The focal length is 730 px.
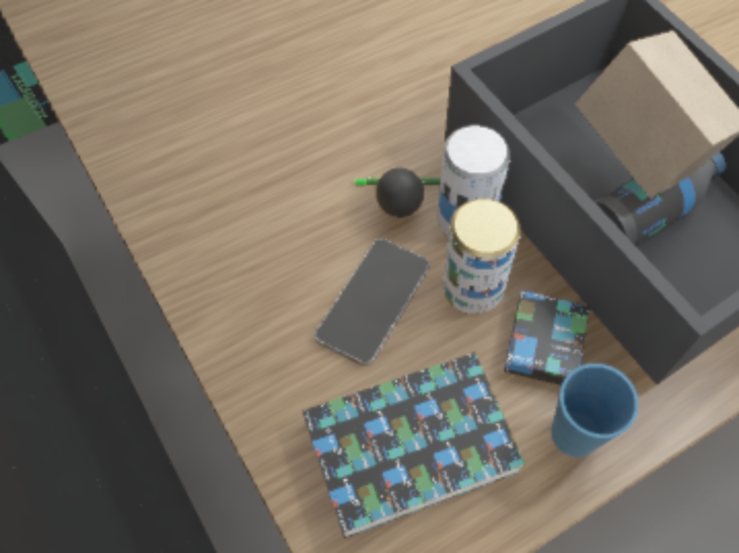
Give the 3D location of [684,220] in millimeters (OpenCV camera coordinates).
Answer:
(364, -64, 826)

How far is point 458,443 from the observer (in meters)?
0.677

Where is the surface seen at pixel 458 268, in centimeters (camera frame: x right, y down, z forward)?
(8.7, -0.7, 71.0)

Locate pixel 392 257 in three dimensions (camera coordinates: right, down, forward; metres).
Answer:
(0.026, -0.019, 0.805)

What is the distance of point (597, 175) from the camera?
0.860m

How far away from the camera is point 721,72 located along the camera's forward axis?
78.5cm

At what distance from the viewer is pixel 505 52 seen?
801 mm

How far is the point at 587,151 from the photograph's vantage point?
2.884 ft

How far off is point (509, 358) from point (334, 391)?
17.9 cm

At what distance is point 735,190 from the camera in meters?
0.842

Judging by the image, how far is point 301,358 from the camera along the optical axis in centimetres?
75.6

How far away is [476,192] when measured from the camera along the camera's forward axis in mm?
737

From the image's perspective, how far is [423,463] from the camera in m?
0.668
